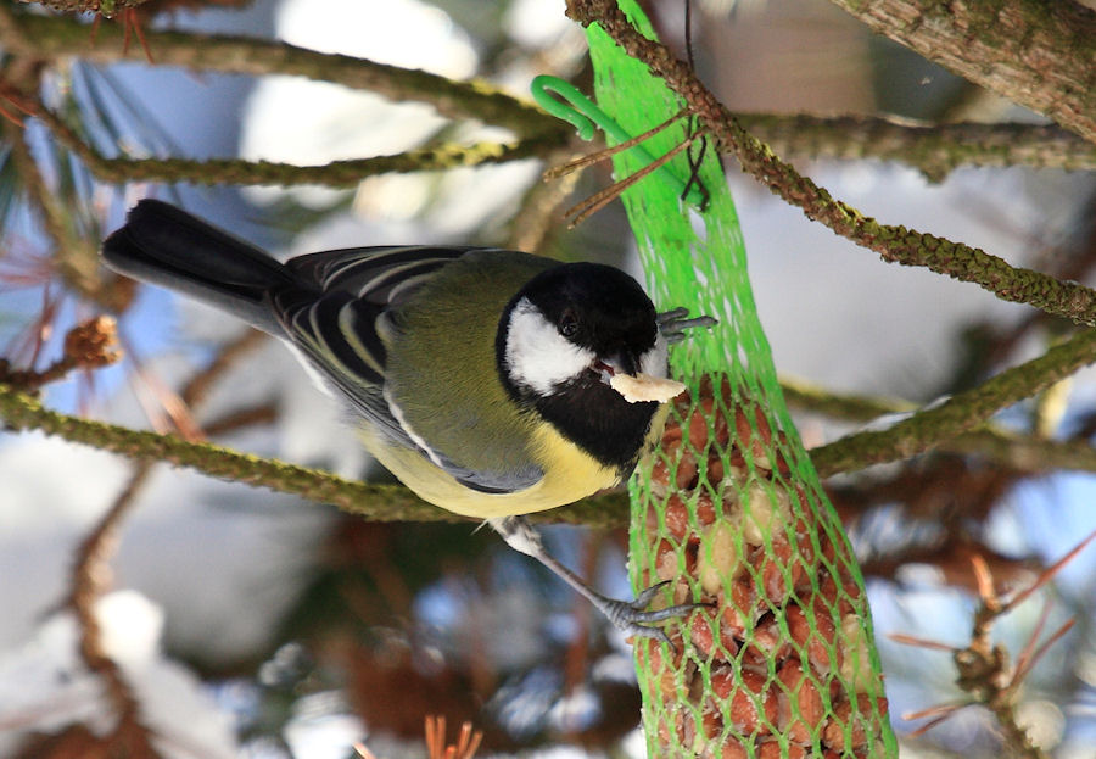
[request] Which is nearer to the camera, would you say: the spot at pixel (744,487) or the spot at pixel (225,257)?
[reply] The spot at pixel (744,487)
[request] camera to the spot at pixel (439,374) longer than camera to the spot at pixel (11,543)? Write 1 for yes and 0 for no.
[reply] 0
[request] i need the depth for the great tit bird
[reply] 33.0 centimetres
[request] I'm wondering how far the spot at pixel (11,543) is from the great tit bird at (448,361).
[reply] 13.4 centimetres
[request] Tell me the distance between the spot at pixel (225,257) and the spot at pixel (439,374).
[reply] 5.9 centimetres
